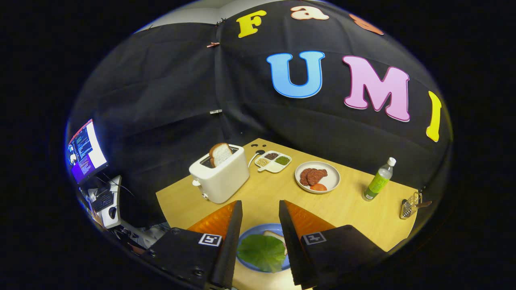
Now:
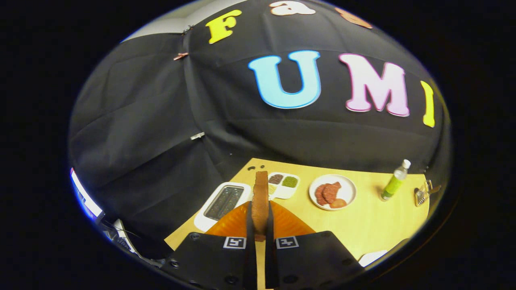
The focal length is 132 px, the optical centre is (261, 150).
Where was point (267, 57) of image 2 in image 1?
[282, 54]
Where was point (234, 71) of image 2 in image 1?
[254, 62]
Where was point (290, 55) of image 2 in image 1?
[301, 54]
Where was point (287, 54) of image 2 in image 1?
[299, 53]
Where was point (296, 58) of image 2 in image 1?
[305, 56]
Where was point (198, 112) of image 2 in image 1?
[220, 93]
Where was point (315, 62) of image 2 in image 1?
[320, 61]
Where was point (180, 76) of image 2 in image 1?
[210, 61]
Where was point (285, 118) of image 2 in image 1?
[290, 106]
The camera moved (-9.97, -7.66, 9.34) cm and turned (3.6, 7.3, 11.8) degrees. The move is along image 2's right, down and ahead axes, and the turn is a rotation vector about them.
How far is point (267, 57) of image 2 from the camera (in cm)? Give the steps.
Same point in image 1: (282, 54)
Lens distortion: too large to triangulate
Estimated depth ≈ 47.0 cm
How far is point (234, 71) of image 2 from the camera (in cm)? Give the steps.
Same point in image 1: (254, 62)
Lens distortion: too large to triangulate
Estimated depth ≈ 58.8 cm
